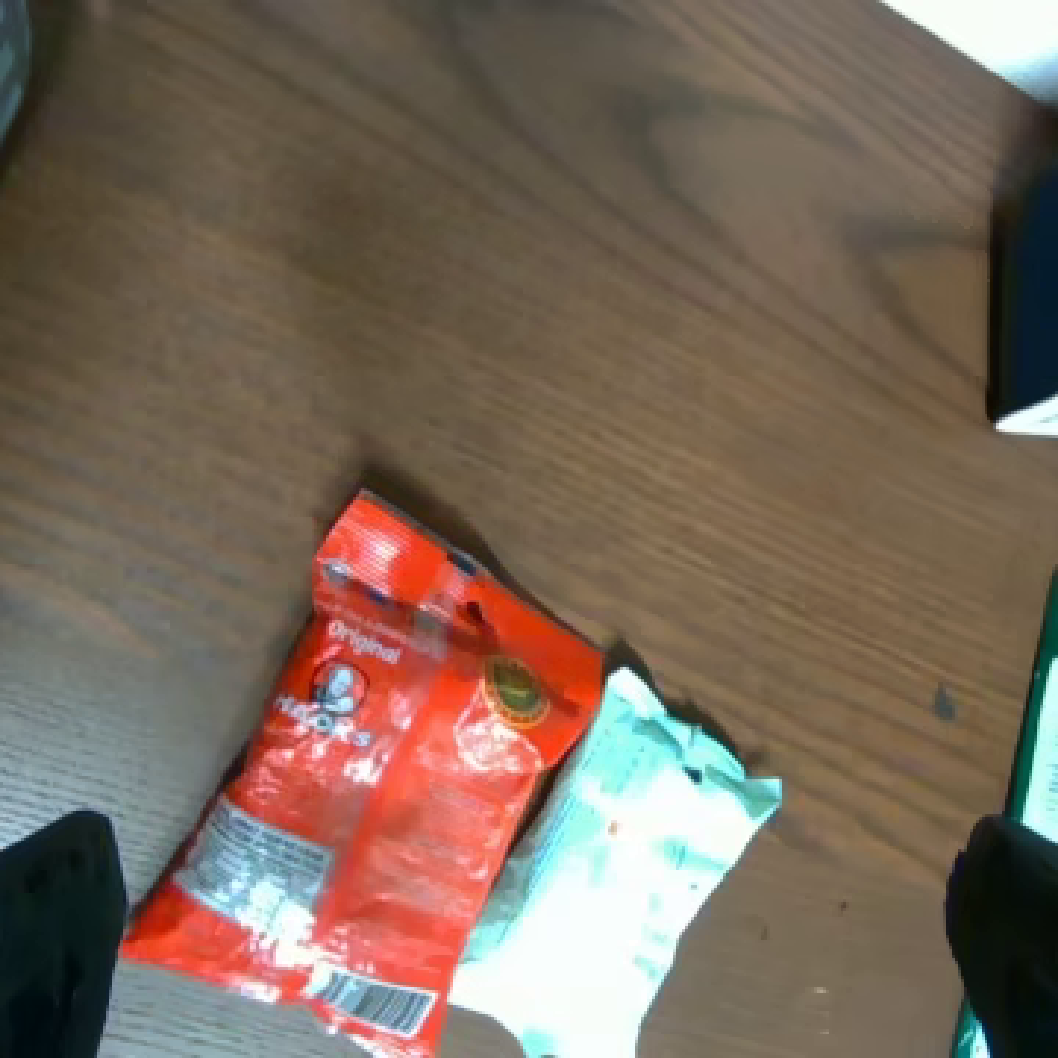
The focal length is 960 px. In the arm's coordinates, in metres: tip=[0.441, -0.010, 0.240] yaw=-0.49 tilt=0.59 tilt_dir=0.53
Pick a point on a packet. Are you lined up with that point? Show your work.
Packet: at (310, 909)
Spot straight below the gripper: (295, 661)
Error right in the image ≈ 0.006 m
Error up in the image ≈ -0.076 m
Image right, in the arm's axes = (cos(yaw), sin(yaw)) = (cos(-0.49), sin(-0.49)) = (0.882, -0.471)
Image up, in the arm's axes = (-sin(yaw), cos(yaw)) = (0.471, 0.882)
Move = error right × image right + error up × image up = 0.006 × (0.882, -0.471) + (-0.076) × (0.471, 0.882) = (-0.031, -0.070) m
New position = tip + move = (0.441, -0.010) + (-0.031, -0.070) = (0.410, -0.080) m
Length of the move = √((-0.031)² + (-0.070)²) = 0.077 m
Lined up (within 0.02 m)? 0.077 ≥ 0.02, so no
